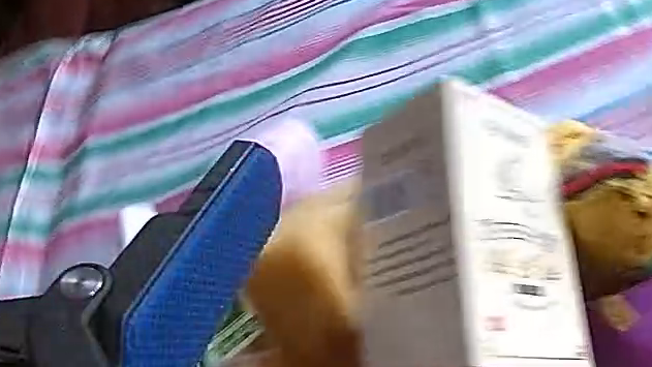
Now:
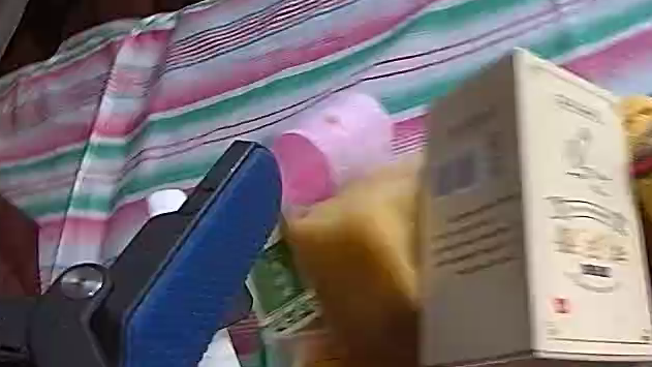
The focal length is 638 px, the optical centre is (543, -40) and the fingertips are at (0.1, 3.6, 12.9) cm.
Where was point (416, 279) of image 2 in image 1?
[355, 301]
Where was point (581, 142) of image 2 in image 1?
[510, 166]
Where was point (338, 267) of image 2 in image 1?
[277, 289]
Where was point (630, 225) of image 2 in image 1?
[561, 246]
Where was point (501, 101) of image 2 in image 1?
[431, 127]
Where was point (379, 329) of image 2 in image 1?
[320, 350]
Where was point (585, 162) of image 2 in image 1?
[515, 186]
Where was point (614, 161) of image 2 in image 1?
[543, 184]
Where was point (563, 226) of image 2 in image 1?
[496, 248]
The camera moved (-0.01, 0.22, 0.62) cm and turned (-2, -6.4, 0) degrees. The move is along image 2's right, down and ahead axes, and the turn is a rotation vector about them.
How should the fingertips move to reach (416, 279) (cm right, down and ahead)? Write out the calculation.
Same point in image 1: (355, 301)
Lens distortion: too large to triangulate
Estimated depth ≈ 17.7 cm
Right of the camera ≈ -3.9 cm
Down from the camera ≈ 9.9 cm
From the fingertips = (right, down, depth) - fingertips = (-3.9, 9.9, 17.7) - (0.1, 3.6, 12.9) = (-4.0, 6.3, 4.8) cm
Between the fingers? no
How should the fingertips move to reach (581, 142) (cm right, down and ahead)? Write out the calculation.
Same point in image 1: (510, 166)
Lens distortion: small
Corrected for the turn = (510, 166) rotated by (2, 6.4, 0) degrees = (581, 142)
Shift in x = 581 - 581 = 0 px, too small to triangulate
Estimated depth ≈ 19.7 cm
Right of the camera ≈ 1.2 cm
Down from the camera ≈ 5.8 cm
From the fingertips = (right, down, depth) - fingertips = (1.2, 5.8, 19.7) - (0.1, 3.6, 12.9) = (1.1, 2.2, 6.8) cm
Between the fingers? no
